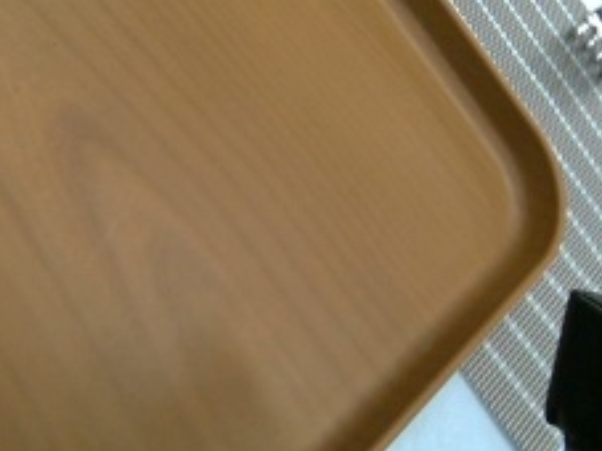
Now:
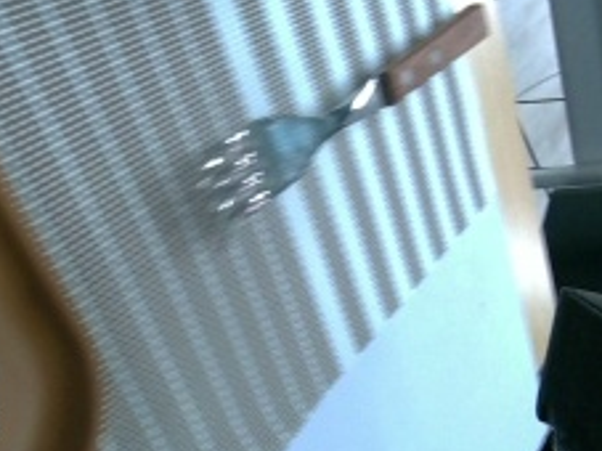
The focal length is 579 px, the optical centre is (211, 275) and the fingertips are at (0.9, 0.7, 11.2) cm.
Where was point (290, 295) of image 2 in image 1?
out of view
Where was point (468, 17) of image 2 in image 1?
out of view
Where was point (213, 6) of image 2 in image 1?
out of view
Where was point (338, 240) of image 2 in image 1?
out of view
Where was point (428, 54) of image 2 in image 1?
out of view
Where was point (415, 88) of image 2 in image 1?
out of view
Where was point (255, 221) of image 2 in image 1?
out of view
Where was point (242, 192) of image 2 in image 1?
[598, 62]
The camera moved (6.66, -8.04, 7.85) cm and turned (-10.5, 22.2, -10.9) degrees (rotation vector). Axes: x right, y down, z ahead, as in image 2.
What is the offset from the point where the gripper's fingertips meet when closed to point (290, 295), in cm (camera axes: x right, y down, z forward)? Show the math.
Same point in image 1: out of view, so can't triangulate
Estimated depth ≈ 19.0 cm
Right of the camera = (x − centre x) × depth / focal length = (290 − 211) × 19.0 / 579 = 2.6 cm
Down from the camera = (y − centre y) × depth / focal length = (295 − 275) × 19.0 / 579 = 0.7 cm
Offset = (right, down, depth) − fingertips = (2.6, 0.7, 19.0) − (0.9, 0.7, 11.2) = (1.7, 0.0, 7.8) cm
If I closed now, would that point be between the fingertips? no
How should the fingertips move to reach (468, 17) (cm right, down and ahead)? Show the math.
Same point in image 1: out of view, so can't triangulate
Estimated depth ≈ 24.7 cm
Right of the camera ≈ 11.1 cm
Down from the camera ≈ -11.1 cm
Offset = (right, down, depth) − fingertips = (11.1, -11.1, 24.7) − (0.9, 0.7, 11.2) = (10.2, -11.8, 13.5) cm
If I closed now, would that point be between the fingertips? no
